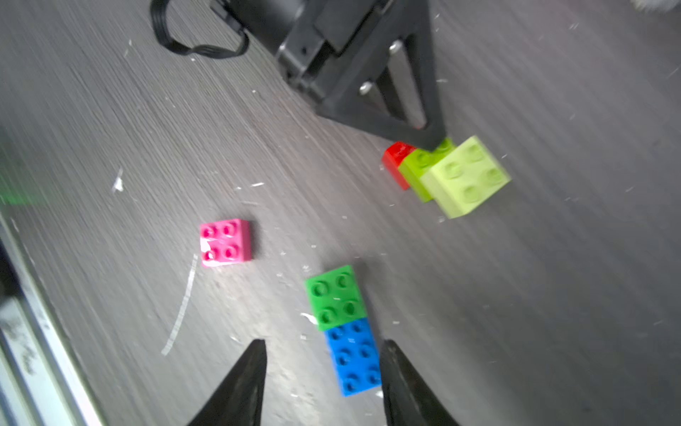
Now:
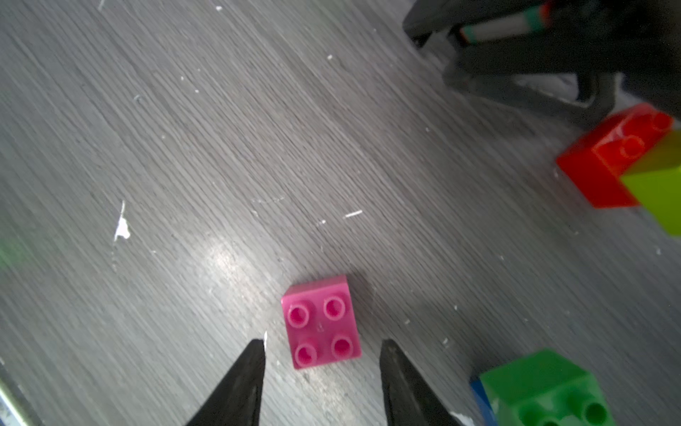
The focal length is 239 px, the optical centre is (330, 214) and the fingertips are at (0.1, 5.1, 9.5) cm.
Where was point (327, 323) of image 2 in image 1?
[222, 238]
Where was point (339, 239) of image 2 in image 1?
[247, 199]
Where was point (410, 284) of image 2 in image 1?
[287, 229]
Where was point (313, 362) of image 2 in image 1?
[211, 259]
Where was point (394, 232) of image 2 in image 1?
[281, 197]
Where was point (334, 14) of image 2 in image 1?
[259, 67]
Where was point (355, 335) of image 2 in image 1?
[239, 248]
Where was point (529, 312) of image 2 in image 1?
[358, 252]
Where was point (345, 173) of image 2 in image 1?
[255, 160]
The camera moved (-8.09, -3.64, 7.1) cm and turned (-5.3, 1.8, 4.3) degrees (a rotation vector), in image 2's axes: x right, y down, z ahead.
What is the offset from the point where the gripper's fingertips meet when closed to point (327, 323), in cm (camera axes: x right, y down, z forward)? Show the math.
In image 1: (222, 238)
Lens distortion: small
Without the rotation = (222, 238) rotated by (5.3, -1.8, -4.3) degrees = (215, 224)
Disparity in x = 215 − 327 = -112 px
Pixels from centre = 215 − 330 = -115 px
Depth = (focal length × move right − pixels from centre × move ahead) ÷ disparity = (239 × (-8.09) − (-115) × 7.1) ÷ (-112) = (-1933.51 − (-816.5)) ÷ (-112) = -1117.01 ÷ (-112) = 10.0 cm
Right of the camera ≈ -0.1 cm
Down from the camera ≈ 4.2 cm
From the fingertips = (right, down, depth) − fingertips = (-0.1, 4.2, 10.0) − (0.1, 5.1, 9.5) = (-0.2, -0.9, 0.5) cm
Between the fingers? maybe
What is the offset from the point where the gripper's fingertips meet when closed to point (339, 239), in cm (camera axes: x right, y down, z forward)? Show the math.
In image 1: (247, 199)
Lens distortion: small
Without the rotation = (247, 199) rotated by (5.3, -1.8, -4.3) degrees = (236, 183)
Disparity in x = 236 − 339 = -103 px
Pixels from centre = 236 − 330 = -94 px
Depth = (focal length × move right − pixels from centre × move ahead) ÷ disparity = (239 × (-8.09) − (-94) × 7.1) ÷ (-103) = (-1933.51 − (-667.4)) ÷ (-103) = -1266.11 ÷ (-103) = 12.3 cm
Right of the camera = (x − centre x) × depth ÷ focal length = (339 − 330) × 12.3 ÷ 239 = 0.5 cm
Down from the camera = (y − centre y) × depth ÷ focal length = (239 − 214) × 12.3 ÷ 239 = 1.3 cm
From the fingertips = (right, down, depth) − fingertips = (0.5, 1.3, 12.3) − (0.1, 5.1, 9.5) = (0.4, -3.8, 2.8) cm
Between the fingers? no
